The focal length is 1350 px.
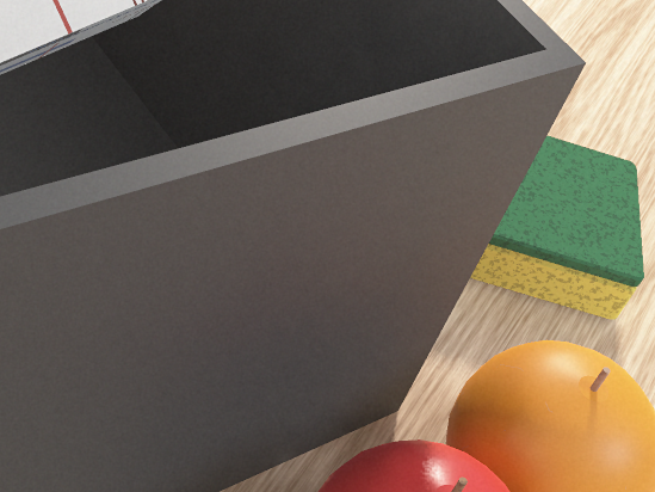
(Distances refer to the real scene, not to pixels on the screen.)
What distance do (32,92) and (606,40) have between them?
315mm

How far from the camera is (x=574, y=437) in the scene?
0.430m

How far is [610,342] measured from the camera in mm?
557

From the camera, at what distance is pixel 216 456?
16.99 inches

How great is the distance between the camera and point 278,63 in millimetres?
486

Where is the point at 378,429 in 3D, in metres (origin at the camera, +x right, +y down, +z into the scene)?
(0.019, 0.067, 0.492)

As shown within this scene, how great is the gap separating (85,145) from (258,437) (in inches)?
6.47

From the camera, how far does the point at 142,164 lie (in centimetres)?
30.4

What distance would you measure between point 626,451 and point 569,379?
0.096 feet

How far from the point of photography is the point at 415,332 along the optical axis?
0.454 m

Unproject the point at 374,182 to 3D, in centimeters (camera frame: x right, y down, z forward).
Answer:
(1.2, -1.7, 36.0)

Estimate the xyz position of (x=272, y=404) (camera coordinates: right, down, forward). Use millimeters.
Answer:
(-17, 50, 427)

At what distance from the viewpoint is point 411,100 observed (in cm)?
34.8

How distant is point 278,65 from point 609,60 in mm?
271

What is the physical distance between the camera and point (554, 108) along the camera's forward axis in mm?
392

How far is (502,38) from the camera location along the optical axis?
39.4 cm
